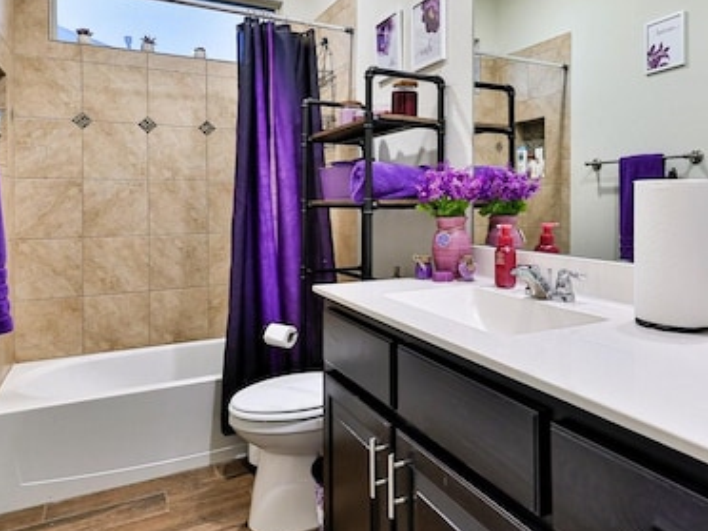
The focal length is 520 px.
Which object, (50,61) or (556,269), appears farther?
(50,61)

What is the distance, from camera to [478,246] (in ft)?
5.64

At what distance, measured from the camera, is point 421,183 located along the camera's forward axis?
5.80ft

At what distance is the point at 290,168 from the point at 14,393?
149cm

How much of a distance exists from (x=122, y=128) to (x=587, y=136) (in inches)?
96.2

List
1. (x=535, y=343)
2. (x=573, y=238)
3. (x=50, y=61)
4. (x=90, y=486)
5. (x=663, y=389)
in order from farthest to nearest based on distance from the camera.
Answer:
(x=50, y=61) > (x=90, y=486) > (x=573, y=238) > (x=535, y=343) > (x=663, y=389)

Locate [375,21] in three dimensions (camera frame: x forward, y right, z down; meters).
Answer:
(2.25, 0.10, -1.10)

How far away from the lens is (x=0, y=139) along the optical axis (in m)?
2.48

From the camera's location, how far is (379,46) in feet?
7.26

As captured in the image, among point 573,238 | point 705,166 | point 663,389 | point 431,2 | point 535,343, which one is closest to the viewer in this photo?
point 663,389

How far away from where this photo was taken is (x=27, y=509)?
2162mm

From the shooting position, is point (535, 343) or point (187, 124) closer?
point (535, 343)

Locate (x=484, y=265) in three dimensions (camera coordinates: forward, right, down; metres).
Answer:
(1.69, 0.43, -0.01)

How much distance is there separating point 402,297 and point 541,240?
453 mm

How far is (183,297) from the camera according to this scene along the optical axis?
305 cm

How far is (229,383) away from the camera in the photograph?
240cm

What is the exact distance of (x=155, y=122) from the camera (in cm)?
291

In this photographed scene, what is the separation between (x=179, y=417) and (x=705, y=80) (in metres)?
2.27

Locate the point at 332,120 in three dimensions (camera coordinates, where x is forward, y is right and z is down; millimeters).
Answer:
(2705, -107, -771)

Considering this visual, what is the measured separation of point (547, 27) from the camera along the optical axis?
139 centimetres

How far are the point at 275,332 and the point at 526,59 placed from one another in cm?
140

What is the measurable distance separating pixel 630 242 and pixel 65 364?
2596 millimetres

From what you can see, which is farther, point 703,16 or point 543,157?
point 543,157
